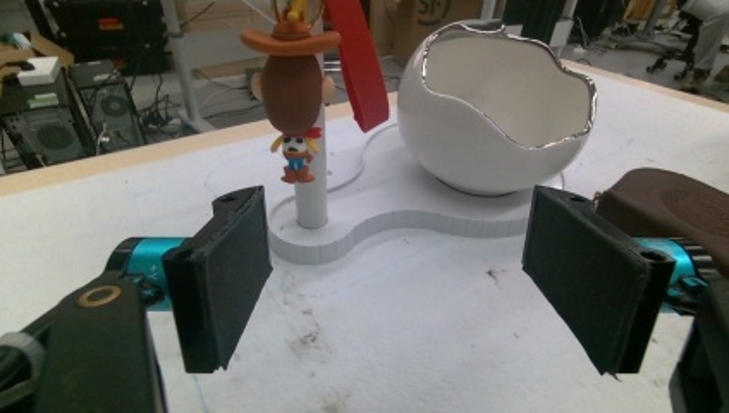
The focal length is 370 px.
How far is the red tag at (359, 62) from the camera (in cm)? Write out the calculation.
Actual span ≈ 1.8 cm
Edges: (342, 67), (375, 58)
Apparent span = √((375 − 342)² + (67 − 58)²) = 34 px
Depth = focal length × actual span ÷ apparent span = 370 × 1.8 ÷ 34 = 19.6 cm
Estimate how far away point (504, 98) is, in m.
0.315
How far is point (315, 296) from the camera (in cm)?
21.3
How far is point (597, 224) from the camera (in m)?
0.081
